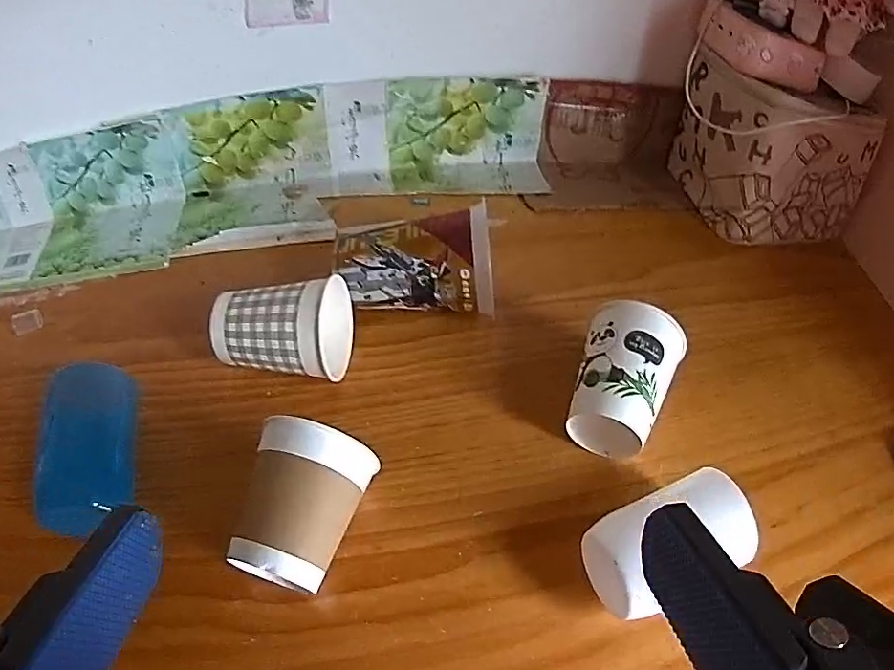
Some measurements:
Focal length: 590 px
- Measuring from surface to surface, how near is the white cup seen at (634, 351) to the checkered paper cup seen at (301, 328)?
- 0.147 metres
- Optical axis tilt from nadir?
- 41 degrees
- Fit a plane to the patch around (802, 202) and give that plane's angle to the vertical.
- 4 degrees
